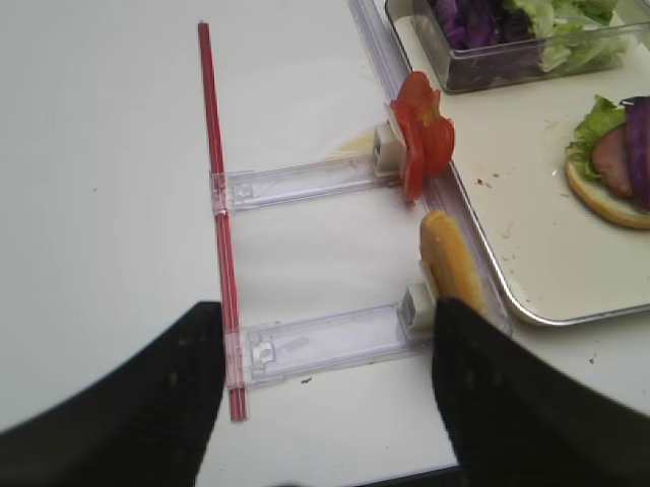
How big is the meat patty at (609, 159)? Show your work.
Physical span ≈ 4.6 cm
Endpoints: (606, 134), (613, 192)
Apparent span = √((613 − 606)² + (192 − 134)²) = 58 px
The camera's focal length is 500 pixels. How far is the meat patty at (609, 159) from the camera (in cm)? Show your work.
Depth = focal length × physical span ÷ apparent span = 500 × 4.6 ÷ 58 = 39.7 cm
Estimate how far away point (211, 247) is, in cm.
37.9
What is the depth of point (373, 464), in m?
0.296
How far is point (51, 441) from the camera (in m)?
0.062
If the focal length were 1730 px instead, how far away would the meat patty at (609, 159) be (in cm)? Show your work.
Depth = focal length × physical span ÷ apparent span = 1730 × 4.6 ÷ 58 = 137.2 cm
